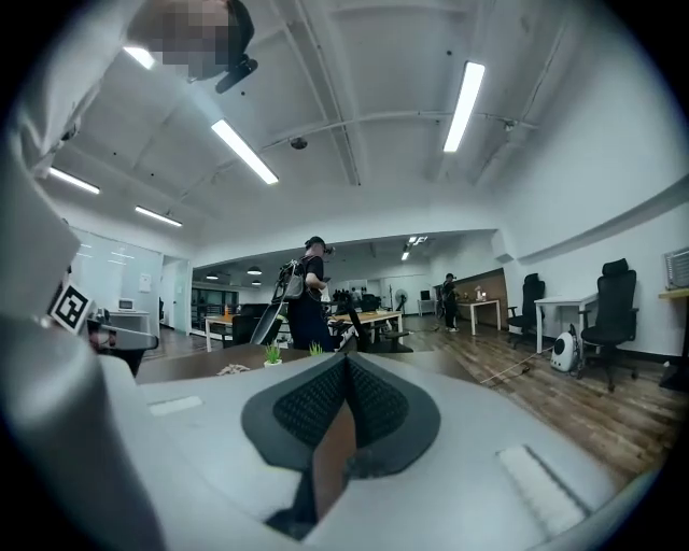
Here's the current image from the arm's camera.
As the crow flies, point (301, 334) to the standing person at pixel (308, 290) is 0.354 metres.
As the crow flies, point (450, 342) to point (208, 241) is 6.564 metres.
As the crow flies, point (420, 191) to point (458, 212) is 0.814 metres.
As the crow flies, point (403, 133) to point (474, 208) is 1.868 metres.
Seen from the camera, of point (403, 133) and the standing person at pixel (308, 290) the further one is point (403, 133).
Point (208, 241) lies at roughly 3.795 metres from the camera.
